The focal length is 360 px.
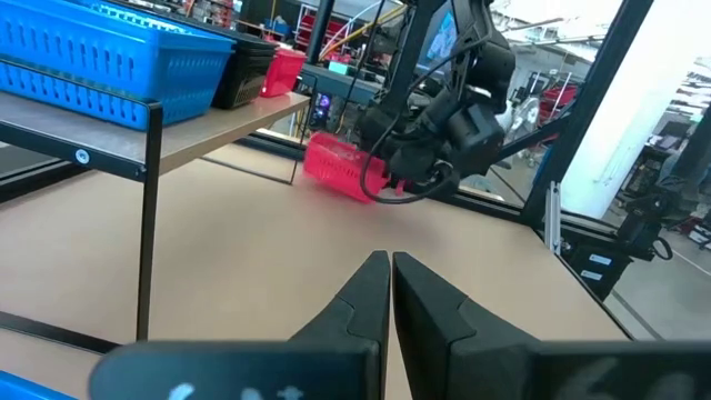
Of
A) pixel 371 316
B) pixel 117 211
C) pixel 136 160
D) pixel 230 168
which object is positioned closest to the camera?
pixel 371 316

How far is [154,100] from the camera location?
9.15 inches

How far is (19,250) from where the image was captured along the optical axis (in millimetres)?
316

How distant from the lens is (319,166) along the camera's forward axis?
1.985 ft

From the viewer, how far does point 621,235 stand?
0.756 m

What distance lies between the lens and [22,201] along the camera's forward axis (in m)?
0.377

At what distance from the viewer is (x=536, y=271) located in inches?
22.58

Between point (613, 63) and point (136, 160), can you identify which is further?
point (613, 63)

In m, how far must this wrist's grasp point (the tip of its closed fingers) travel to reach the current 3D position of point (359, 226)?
0.445

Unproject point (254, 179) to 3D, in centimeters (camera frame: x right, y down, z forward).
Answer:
(-17.3, -3.9, 59.9)

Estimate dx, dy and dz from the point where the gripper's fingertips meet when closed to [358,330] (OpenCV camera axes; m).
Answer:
(-0.010, 0.002, -0.049)

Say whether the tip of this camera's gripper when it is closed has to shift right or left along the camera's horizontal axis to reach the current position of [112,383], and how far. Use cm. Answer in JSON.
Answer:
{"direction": "left", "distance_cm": 3.4}

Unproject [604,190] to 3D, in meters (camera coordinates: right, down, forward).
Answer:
(2.211, -0.112, 3.201)

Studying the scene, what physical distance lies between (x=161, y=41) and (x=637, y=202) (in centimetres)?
85.9

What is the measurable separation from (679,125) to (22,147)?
4437mm

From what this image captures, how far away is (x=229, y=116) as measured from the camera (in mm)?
345

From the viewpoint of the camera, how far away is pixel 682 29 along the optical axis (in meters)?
2.622

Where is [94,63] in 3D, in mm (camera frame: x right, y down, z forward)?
(-163, -86, 219)

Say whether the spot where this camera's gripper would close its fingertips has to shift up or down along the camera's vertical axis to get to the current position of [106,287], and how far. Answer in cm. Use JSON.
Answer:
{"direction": "down", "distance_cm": 5.4}

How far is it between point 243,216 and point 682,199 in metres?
0.783

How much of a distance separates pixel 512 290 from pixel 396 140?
26.9 centimetres

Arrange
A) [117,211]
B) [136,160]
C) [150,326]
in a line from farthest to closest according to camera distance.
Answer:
1. [117,211]
2. [150,326]
3. [136,160]

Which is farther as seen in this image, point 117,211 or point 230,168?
point 230,168

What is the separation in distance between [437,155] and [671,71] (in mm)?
3337

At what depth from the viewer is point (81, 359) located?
0.243 meters

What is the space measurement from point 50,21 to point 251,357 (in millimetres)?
277

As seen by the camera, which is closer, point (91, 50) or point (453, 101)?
point (91, 50)
